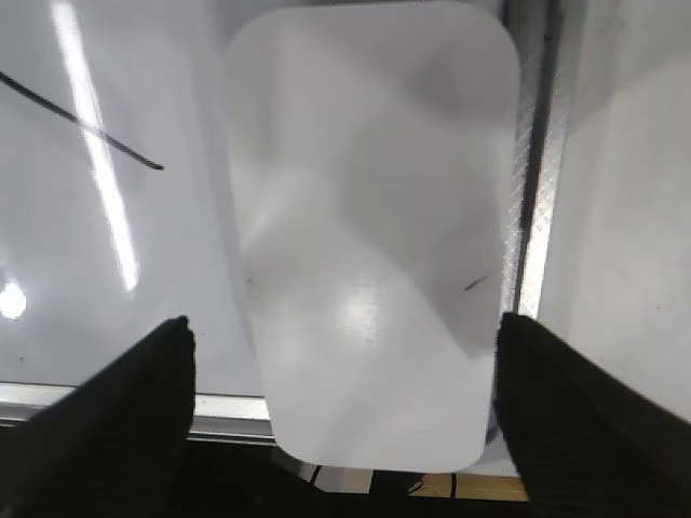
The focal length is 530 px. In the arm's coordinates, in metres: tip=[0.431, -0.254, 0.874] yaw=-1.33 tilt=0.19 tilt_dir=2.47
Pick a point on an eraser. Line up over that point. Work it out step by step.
Eraser: at (373, 237)
Going straight down, the gripper lands at: (349, 317)
Error right in the image ≈ 0.004 m
Error up in the image ≈ 0.022 m
Image right, in the arm's axes = (cos(yaw), sin(yaw)) = (cos(-1.33), sin(-1.33)) = (0.238, -0.971)
Image up, in the arm's axes = (-sin(yaw), cos(yaw)) = (0.971, 0.238)
Move = error right * image right + error up * image up = 0.004 * (0.238, -0.971) + 0.022 * (0.971, 0.238) = (0.022, 0.001) m
New position = tip + move = (0.431, -0.254) + (0.022, 0.001) = (0.453, -0.253) m
Distance to move = sqrt(0.022^2 + 0.001^2) = 0.022 m
Lined up before moving (within 0.02 m)? 0.022 >= 0.02, so no
